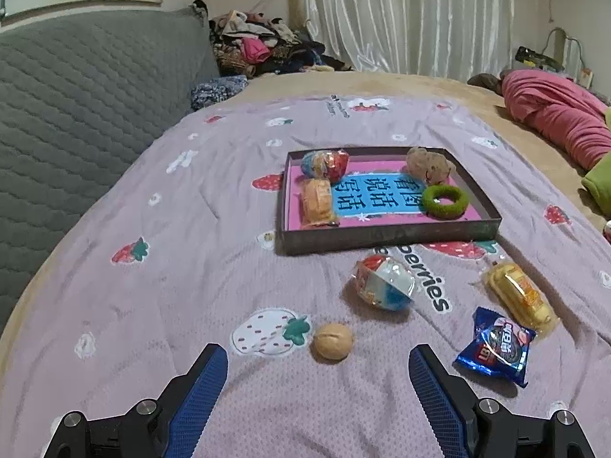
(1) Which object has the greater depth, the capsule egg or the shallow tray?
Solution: The shallow tray
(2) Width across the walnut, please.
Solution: 3.7 cm
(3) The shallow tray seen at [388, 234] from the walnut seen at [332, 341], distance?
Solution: 16.9 cm
